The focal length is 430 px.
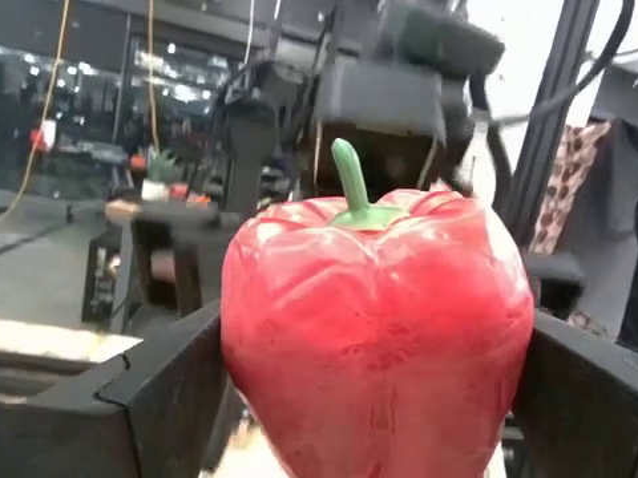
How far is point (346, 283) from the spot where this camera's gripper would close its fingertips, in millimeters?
34

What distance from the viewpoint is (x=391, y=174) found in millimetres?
176

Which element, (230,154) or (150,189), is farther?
(150,189)

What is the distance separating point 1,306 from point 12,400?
2.378 m

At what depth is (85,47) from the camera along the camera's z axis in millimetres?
3675

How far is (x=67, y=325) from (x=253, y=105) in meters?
2.359

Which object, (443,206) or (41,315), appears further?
(41,315)

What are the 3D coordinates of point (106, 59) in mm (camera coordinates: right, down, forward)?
(-1837, -1560, 3710)

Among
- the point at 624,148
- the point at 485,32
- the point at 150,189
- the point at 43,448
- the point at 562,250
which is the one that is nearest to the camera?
the point at 43,448

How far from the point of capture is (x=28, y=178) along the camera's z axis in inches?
150.34

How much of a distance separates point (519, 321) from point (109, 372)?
7.1cm

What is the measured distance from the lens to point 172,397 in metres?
0.074

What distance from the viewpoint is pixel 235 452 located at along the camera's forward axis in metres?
0.511

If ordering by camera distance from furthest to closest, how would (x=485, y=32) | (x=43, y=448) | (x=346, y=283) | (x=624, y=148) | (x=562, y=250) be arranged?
(x=562, y=250), (x=624, y=148), (x=485, y=32), (x=346, y=283), (x=43, y=448)

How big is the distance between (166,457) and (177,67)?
424.0 cm

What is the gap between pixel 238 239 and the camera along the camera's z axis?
0.092 m

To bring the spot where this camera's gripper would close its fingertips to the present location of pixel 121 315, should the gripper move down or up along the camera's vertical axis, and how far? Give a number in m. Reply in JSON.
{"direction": "down", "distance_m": 0.316}

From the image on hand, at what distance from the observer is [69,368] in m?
0.577

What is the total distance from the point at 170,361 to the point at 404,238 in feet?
0.155

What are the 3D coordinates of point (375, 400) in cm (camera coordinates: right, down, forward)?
(1.1, 3.0, 8.0)

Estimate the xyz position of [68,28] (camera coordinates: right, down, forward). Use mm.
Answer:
(-2135, -1794, 3642)

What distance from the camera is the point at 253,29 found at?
387.8 centimetres

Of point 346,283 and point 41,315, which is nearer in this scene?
point 346,283

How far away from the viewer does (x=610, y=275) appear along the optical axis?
2.207 meters

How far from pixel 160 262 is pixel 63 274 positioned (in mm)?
3341

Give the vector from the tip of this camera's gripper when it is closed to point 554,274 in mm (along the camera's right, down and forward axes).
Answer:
(85, -6, 64)

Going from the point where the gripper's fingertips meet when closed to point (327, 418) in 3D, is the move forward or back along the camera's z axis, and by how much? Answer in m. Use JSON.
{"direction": "back", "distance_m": 0.026}
